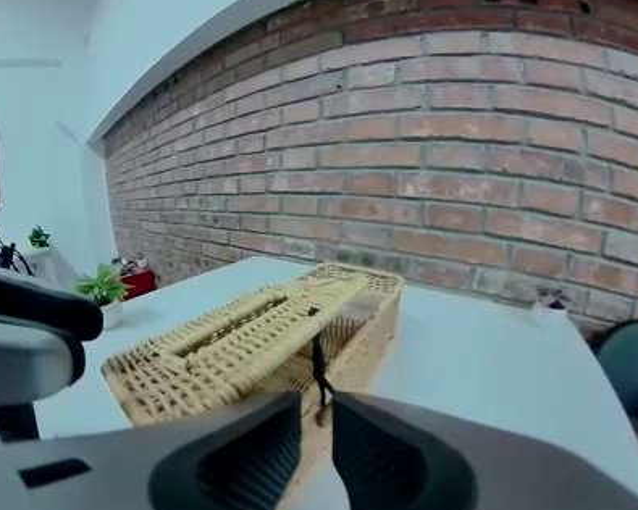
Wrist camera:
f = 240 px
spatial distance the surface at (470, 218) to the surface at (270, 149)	498mm
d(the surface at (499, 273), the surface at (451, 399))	303mm
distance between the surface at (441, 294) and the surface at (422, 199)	191mm
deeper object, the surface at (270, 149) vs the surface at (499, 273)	the surface at (270, 149)
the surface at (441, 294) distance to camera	452mm
